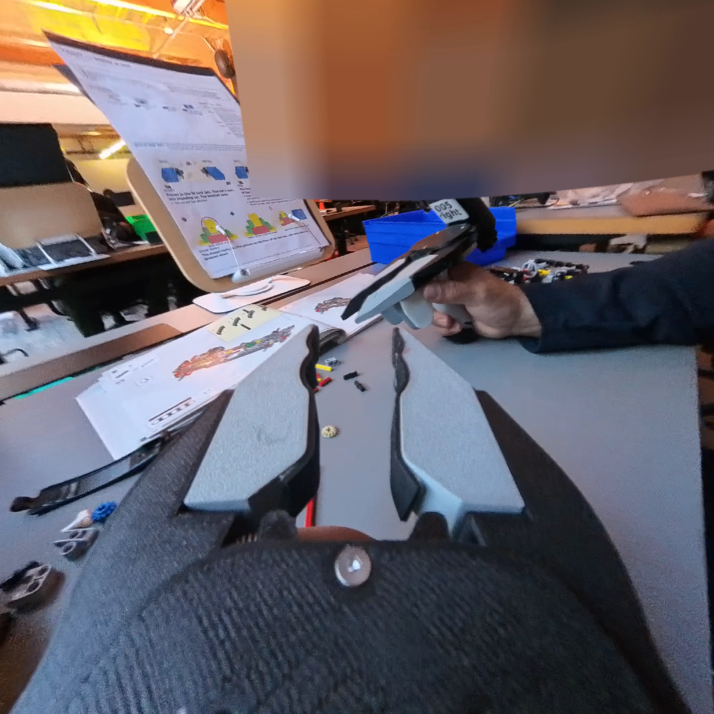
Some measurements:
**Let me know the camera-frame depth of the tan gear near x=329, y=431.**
0.250 metres

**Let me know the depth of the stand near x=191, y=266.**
0.466 metres

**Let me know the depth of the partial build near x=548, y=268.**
0.507 metres

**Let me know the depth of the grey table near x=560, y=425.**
0.232 metres

